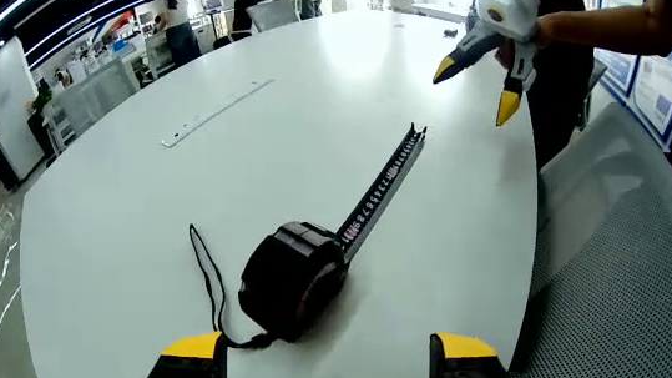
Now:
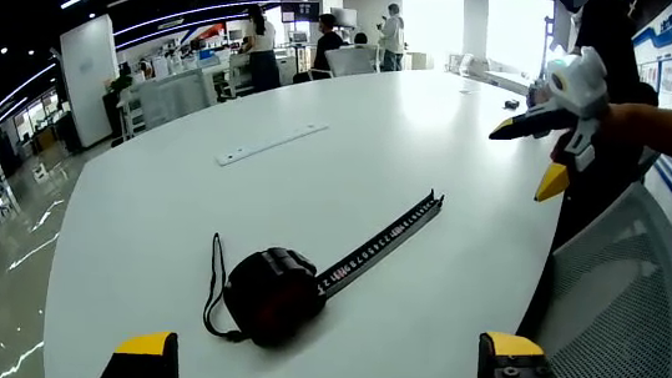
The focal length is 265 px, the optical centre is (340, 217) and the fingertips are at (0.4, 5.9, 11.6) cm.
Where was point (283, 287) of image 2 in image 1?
[316, 268]
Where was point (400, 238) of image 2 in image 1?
[398, 179]
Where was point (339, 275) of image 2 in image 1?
[351, 234]
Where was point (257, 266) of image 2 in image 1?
[276, 252]
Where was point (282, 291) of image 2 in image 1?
[316, 272]
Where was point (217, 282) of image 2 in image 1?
[213, 282]
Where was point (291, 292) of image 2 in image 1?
[323, 270]
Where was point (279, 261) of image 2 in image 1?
[302, 239]
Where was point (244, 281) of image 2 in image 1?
[264, 274]
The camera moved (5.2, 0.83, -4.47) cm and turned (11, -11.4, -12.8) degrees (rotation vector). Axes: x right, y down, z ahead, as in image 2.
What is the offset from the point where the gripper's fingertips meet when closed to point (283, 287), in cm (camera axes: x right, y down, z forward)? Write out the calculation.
Same point in image 1: (316, 268)
Lens distortion: small
Corrected for the turn = (316, 268) rotated by (-11, 11.4, 12.8) degrees = (352, 322)
Disparity in x = 352 - 283 = 69 px
Pixels from centre = 352 - 340 = 12 px
Depth = (focal length × move right - pixels from centre × move ahead) / disparity = (265 × 5.2 - 12 × (-4.47)) / 69 = (1378 - (-53.64)) / 69 = 1431.64 / 69 = 20.7 cm
Right of the camera ≈ -4.7 cm
Down from the camera ≈ 5.7 cm
From the fingertips = (right, down, depth) - fingertips = (-4.7, 5.7, 20.7) - (0.4, 5.9, 11.6) = (-5.1, -0.2, 9.1) cm
Is that point where the fingertips would close? no
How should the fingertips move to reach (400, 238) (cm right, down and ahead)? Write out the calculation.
Same point in image 1: (398, 179)
Lens distortion: small
Corrected for the turn = (398, 179) rotated by (-11, 11.4, 12.8) degrees = (458, 250)
Disparity in x = 458 - 400 = 58 px
Pixels from centre = 458 - 340 = 118 px
Depth = (focal length × move right - pixels from centre × move ahead) / disparity = (265 × 5.2 - 118 × (-4.47)) / 58 = (1378 - (-527.46)) / 58 = 1905.46 / 58 = 32.9 cm
Right of the camera ≈ 7.6 cm
Down from the camera ≈ 2.8 cm
From the fingertips = (right, down, depth) - fingertips = (7.6, 2.8, 32.9) - (0.4, 5.9, 11.6) = (7.2, -3.1, 21.3) cm
Is that point where the fingertips would close? no
